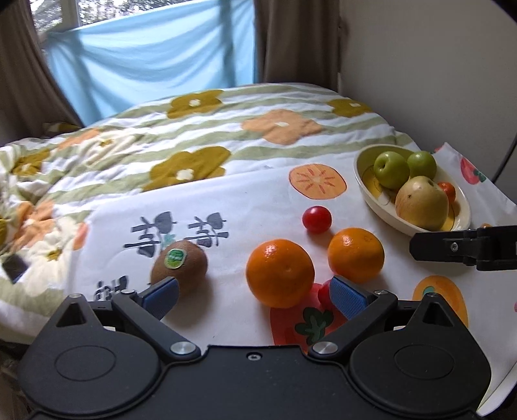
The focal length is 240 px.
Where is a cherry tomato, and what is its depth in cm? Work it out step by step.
Position in the image: (317, 220)
Endpoints: (304, 227), (330, 212)
Size in pixels = √((330 − 304)² + (227 − 212)²) = 30 px
Physical size ≈ 3.5 cm
Distance from the camera = focal length × physical size / size in pixels = 240 × 3.5 / 30 = 28.0 cm
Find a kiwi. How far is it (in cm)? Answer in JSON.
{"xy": [179, 267], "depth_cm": 20.9}
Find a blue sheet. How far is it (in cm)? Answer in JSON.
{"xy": [155, 68], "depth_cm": 116.3}
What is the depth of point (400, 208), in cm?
25.3
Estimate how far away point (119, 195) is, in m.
0.65
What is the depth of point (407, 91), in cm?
83.0
